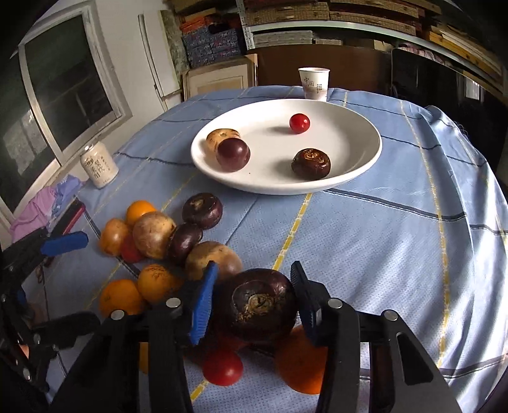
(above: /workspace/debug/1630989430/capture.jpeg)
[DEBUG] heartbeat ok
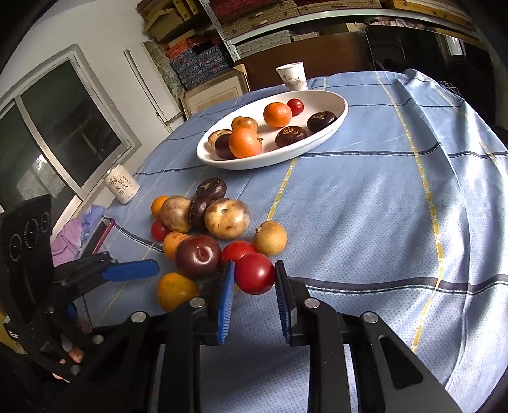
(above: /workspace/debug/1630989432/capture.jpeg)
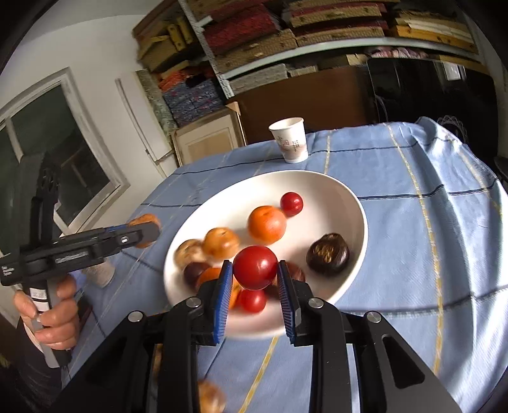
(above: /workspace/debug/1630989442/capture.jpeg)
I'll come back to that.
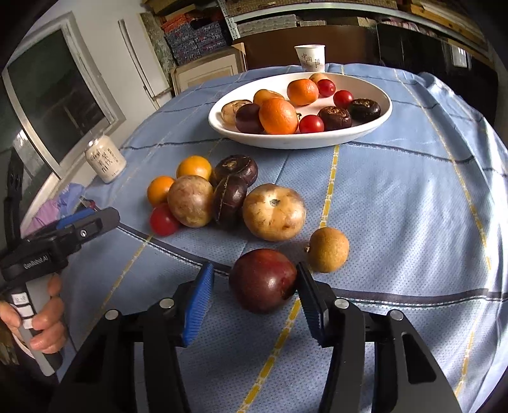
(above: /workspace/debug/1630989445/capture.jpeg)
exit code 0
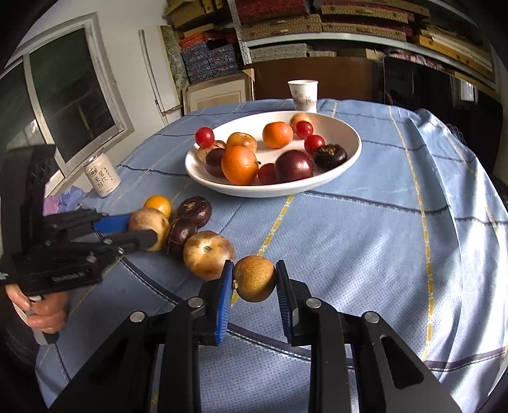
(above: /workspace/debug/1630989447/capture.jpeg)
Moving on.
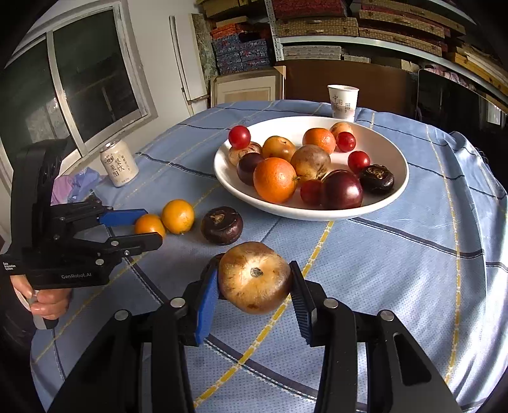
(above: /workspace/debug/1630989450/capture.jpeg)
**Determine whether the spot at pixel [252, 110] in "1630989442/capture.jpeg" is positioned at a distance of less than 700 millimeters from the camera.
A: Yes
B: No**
B

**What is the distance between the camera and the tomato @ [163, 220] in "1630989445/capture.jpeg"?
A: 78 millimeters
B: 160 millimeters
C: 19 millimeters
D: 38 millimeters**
B

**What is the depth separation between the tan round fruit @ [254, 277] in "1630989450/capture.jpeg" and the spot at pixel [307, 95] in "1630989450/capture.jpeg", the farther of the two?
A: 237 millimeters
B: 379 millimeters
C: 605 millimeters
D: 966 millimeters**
D

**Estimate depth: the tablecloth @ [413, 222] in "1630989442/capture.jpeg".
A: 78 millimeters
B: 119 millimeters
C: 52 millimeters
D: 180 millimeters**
D

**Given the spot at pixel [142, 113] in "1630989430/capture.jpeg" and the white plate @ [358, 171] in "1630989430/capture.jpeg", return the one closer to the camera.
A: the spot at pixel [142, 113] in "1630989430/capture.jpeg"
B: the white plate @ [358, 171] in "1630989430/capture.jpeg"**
B

